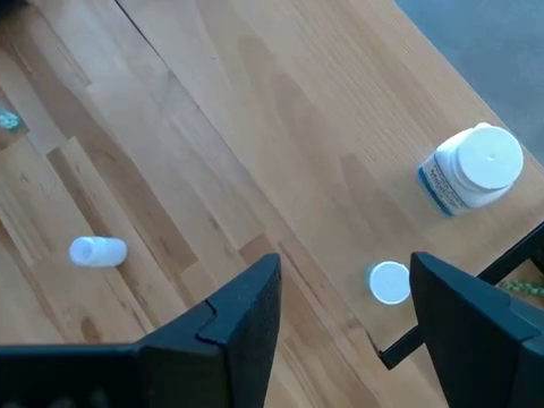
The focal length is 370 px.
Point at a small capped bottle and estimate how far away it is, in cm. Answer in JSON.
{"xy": [390, 282], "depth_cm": 23.0}
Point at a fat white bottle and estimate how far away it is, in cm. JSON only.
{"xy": [470, 170], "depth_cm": 21.7}
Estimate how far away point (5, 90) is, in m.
0.482
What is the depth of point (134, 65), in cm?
48.5
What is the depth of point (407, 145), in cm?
30.7
